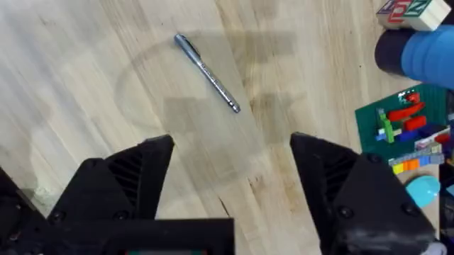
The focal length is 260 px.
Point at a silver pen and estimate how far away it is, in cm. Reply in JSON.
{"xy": [181, 41], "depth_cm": 34.7}
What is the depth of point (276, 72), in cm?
39.0
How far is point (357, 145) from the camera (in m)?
0.46
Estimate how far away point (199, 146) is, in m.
0.42
